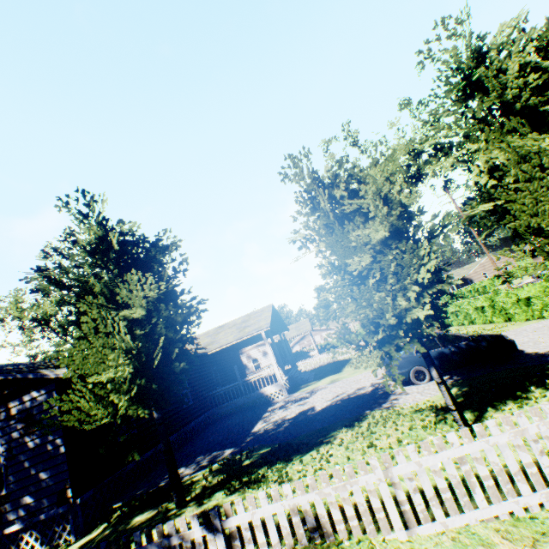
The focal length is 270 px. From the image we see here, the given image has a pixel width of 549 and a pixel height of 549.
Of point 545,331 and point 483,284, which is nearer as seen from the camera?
point 545,331

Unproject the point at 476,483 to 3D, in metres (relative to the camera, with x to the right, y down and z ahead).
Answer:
(2.98, 3.08, 4.04)

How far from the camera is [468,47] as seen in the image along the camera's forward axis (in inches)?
266

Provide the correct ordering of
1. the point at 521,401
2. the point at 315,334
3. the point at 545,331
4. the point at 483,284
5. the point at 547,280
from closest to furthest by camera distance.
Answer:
the point at 521,401
the point at 545,331
the point at 547,280
the point at 483,284
the point at 315,334

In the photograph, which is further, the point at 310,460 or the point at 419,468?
the point at 310,460

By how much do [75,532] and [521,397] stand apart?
12.1 meters

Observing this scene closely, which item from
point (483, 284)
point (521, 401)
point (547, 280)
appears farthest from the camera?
point (483, 284)

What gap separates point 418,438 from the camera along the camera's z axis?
19.8 feet

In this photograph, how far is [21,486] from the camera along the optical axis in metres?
8.14

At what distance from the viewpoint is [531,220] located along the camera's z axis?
215 inches

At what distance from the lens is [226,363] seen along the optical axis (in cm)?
2331

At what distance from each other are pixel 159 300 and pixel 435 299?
6.76 meters

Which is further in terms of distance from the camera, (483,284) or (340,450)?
(483,284)

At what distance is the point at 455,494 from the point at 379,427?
9.81 feet

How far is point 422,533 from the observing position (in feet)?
13.1

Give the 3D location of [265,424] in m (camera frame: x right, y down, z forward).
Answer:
(-0.39, 6.47, 11.87)

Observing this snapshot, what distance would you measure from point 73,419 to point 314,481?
4.73 metres

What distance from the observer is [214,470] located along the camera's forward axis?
319 inches

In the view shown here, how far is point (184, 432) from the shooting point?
1418 centimetres

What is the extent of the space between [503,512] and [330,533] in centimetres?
248

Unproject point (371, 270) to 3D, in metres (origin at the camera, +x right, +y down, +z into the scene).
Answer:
(2.11, -0.08, 5.95)

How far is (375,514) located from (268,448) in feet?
16.2

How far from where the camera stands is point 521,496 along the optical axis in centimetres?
392
